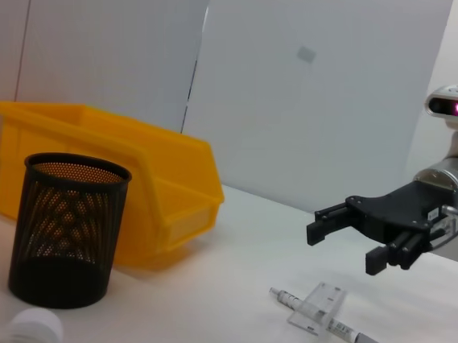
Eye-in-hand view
Find which of the pen holder at pixel (63, 239) and the ruler at pixel (319, 310) lies farther from the camera. ruler
Need the pen holder at pixel (63, 239)'s length. Report lengths in cm. Number only. 12.9
Give the 3D distance separating the ruler at pixel (319, 310) and the pen holder at pixel (63, 239). Report lengths in cm. Number only. 24.0
